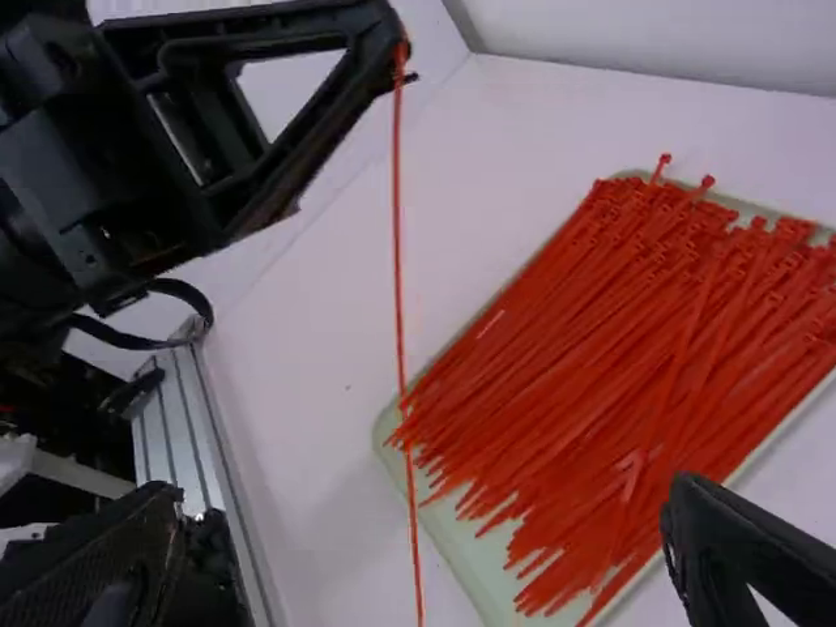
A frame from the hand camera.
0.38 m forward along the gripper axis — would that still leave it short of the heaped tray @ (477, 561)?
No.
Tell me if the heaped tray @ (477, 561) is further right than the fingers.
Yes.
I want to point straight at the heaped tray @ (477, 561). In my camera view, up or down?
down
